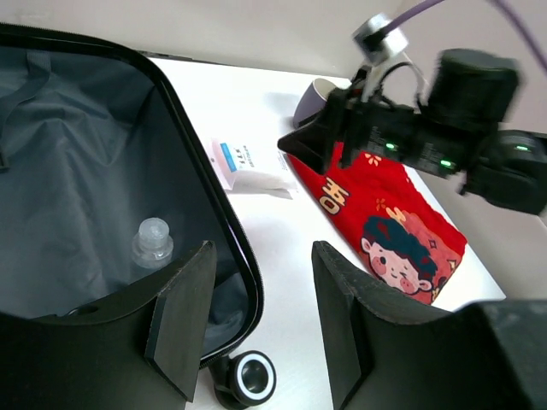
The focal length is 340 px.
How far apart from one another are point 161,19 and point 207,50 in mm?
118

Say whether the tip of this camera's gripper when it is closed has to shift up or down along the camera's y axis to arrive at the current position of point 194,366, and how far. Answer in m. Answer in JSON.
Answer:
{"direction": "down", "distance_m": 0.037}

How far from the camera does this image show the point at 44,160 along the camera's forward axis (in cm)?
39.8

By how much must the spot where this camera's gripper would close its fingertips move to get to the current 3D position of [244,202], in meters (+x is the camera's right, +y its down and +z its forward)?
(-0.046, -0.028, 0.393)

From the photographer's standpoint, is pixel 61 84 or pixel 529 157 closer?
pixel 529 157

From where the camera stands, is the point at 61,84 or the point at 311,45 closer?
the point at 61,84

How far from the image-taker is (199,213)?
40.0cm

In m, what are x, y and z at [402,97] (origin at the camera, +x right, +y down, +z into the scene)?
(0.347, -0.306, 0.907)

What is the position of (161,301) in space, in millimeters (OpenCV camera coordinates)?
(-28, 22, 81)

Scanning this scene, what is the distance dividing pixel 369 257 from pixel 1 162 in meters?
0.542

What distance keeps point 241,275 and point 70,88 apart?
333mm

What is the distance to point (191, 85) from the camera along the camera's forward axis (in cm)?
63.4

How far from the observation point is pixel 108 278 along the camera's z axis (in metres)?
0.372

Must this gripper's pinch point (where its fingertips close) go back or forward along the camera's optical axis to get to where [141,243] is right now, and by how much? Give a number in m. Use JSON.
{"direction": "forward", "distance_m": 0.184}

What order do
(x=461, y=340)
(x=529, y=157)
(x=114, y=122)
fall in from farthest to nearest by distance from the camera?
1. (x=114, y=122)
2. (x=529, y=157)
3. (x=461, y=340)

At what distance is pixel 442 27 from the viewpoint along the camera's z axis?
798 mm

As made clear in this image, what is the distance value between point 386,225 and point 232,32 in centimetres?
50.6

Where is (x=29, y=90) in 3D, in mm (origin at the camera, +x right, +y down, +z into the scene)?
(-295, -143, 396)

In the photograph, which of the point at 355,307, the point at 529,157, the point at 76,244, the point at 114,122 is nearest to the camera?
the point at 355,307

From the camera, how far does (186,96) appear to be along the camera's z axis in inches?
24.10

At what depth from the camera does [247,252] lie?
1.172 ft

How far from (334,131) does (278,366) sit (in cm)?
29.7

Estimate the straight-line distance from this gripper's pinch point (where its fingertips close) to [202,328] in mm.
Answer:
43

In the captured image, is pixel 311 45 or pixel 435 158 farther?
pixel 311 45

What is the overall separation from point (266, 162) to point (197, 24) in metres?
0.321

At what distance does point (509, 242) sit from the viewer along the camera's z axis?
0.754 meters

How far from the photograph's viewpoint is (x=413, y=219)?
69.1cm
